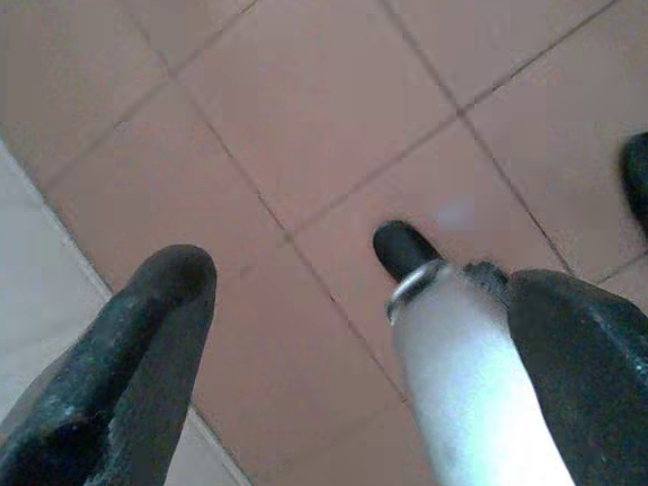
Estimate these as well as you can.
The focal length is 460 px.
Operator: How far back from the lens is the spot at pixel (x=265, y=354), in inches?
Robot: 28.6
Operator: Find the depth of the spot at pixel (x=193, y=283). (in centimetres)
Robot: 8.6
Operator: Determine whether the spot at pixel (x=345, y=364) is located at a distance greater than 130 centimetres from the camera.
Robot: No.
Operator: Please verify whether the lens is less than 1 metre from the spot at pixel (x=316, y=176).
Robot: Yes.
